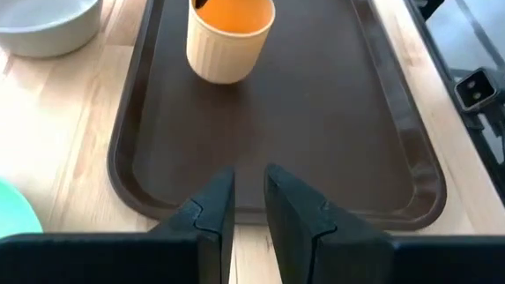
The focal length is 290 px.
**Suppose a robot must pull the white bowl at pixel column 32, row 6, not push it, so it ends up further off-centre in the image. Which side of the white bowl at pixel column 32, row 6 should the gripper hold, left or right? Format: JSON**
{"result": "left"}

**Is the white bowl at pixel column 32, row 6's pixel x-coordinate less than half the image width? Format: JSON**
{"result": "yes"}

